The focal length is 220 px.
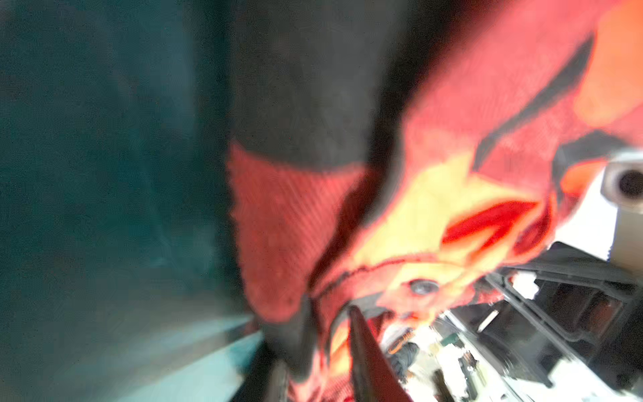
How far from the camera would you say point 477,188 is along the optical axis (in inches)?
3.24

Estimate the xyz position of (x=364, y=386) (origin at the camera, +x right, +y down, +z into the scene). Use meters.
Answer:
(0.013, 0.052, 0.065)

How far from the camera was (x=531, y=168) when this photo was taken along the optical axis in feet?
0.286

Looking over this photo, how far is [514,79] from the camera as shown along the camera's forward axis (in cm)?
5.4

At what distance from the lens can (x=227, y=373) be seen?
9.3cm

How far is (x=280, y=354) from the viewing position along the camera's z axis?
0.073 m

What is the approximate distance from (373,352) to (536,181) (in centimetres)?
9.0

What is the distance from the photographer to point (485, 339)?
0.348 metres

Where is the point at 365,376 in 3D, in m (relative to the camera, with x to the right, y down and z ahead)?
(0.013, 0.049, 0.065)

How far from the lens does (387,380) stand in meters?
0.061

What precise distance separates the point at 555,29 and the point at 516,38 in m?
0.013

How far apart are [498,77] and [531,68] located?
0.035 feet

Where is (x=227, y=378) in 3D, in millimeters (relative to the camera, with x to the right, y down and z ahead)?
(-39, 72, 95)

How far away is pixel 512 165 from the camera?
0.270 ft

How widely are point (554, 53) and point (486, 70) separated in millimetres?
22

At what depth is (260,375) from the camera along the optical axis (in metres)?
0.063
